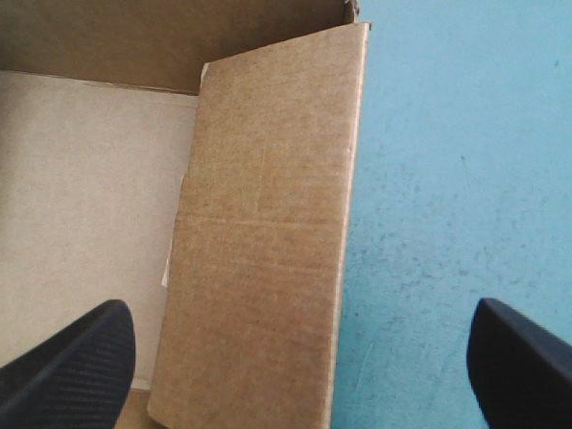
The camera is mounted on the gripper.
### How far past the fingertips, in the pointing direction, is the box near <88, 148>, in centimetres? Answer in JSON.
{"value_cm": 19.1}

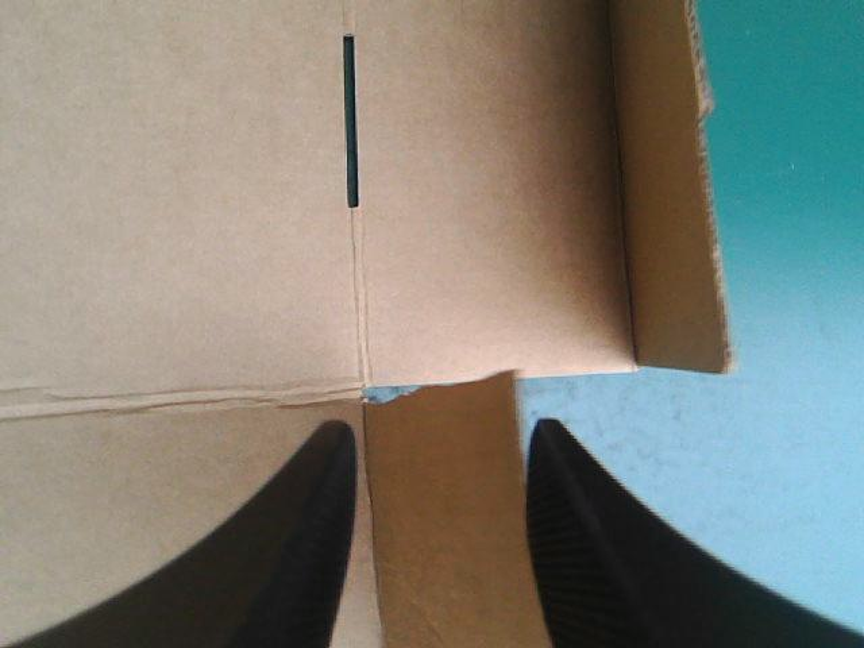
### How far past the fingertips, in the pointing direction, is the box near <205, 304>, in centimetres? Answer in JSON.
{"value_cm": 8.8}

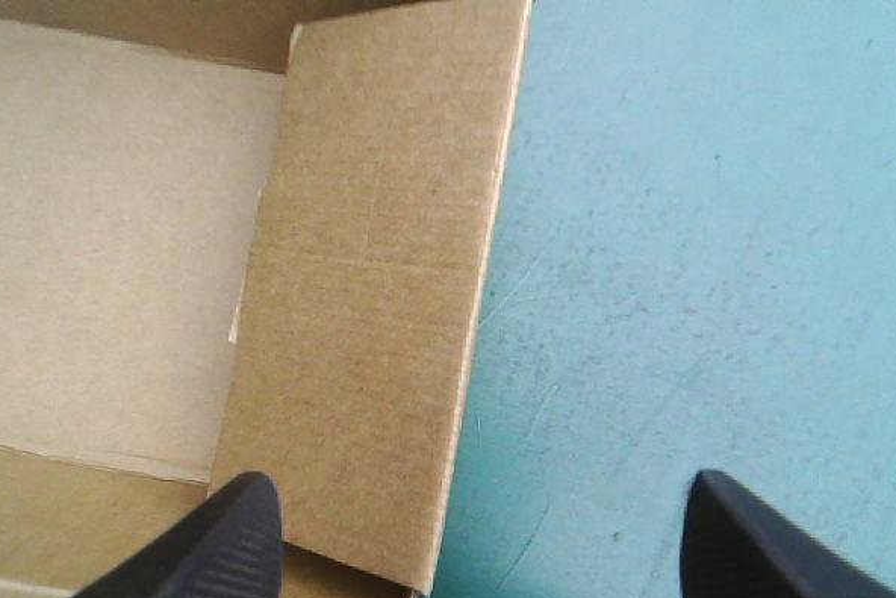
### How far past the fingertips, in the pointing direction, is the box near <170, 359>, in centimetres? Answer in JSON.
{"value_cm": 18.8}

